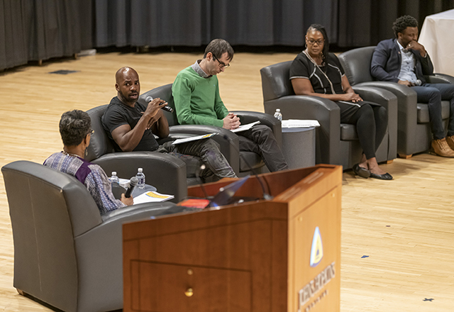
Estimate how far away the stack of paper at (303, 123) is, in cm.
798.1
